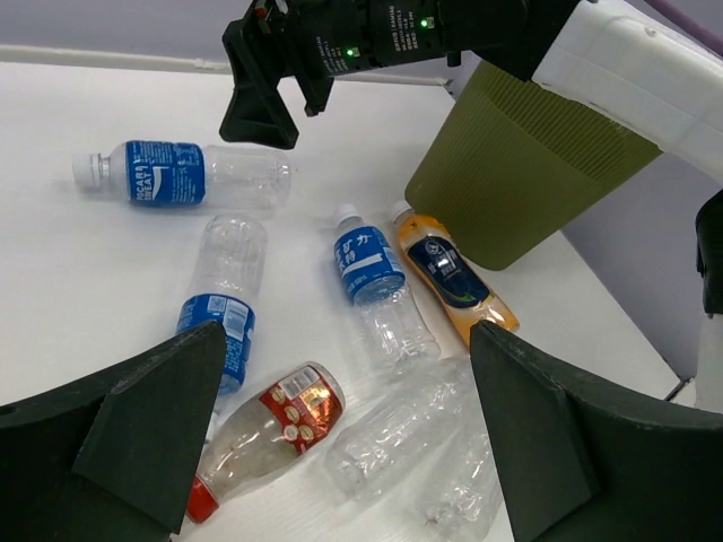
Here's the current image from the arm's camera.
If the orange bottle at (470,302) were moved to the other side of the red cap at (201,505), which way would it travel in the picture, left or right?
Left
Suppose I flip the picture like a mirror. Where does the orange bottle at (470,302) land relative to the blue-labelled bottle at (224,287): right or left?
Left
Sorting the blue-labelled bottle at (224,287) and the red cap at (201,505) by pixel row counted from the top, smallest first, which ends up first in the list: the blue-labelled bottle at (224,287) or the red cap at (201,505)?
The blue-labelled bottle
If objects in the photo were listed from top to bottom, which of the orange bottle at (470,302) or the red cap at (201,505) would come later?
The red cap
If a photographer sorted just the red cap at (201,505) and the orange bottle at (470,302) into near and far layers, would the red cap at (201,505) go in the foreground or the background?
The foreground
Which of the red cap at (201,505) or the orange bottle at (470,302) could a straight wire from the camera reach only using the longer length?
The orange bottle
